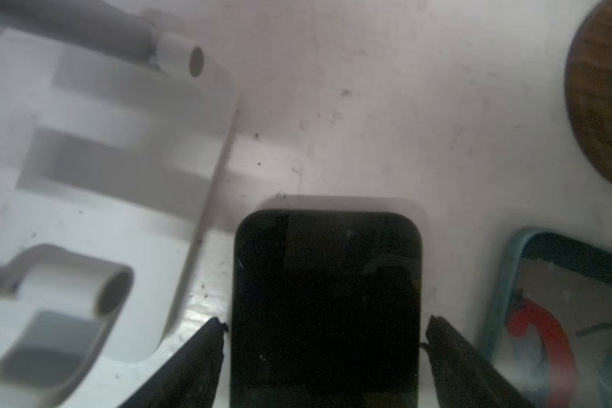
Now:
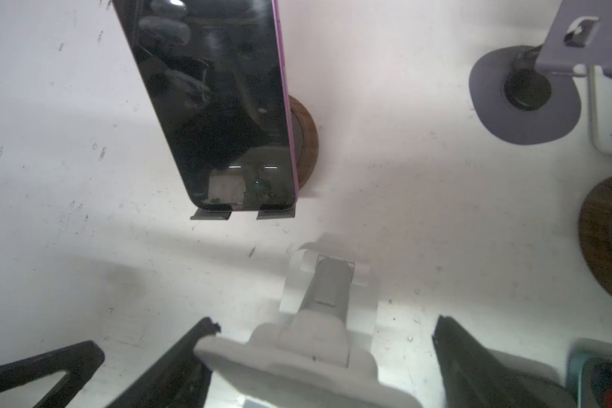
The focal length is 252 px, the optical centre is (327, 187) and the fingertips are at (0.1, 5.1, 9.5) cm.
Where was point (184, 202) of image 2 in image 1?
out of view
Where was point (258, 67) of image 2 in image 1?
out of view
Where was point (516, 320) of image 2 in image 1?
[447, 182]
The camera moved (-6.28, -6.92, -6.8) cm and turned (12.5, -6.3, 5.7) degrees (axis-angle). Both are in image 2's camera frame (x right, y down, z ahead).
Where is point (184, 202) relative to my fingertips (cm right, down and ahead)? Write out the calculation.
Match in image 1: out of view, so can't triangulate
Estimated depth ≈ 20.4 cm
Right of the camera = (x − centre x) × depth ÷ focal length = (184 − 327) × 20.4 ÷ 252 = -11.6 cm
Down from the camera = (y − centre y) × depth ÷ focal length = (202 − 187) × 20.4 ÷ 252 = 1.2 cm
From the fingertips = (right, down, depth) − fingertips = (-11.6, 1.2, 20.4) − (0.1, 5.1, 9.5) = (-11.7, -3.9, 10.9) cm
Would the fingertips close on that exact spot? no
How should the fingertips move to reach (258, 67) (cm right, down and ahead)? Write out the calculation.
Match in image 1: out of view, so can't triangulate
Estimated depth ≈ 12.1 cm
Right of the camera ≈ -3.3 cm
Down from the camera ≈ -5.4 cm
From the fingertips = (right, down, depth) − fingertips = (-3.3, -5.4, 12.1) − (0.1, 5.1, 9.5) = (-3.4, -10.5, 2.6) cm
Would the fingertips close on that exact spot? no
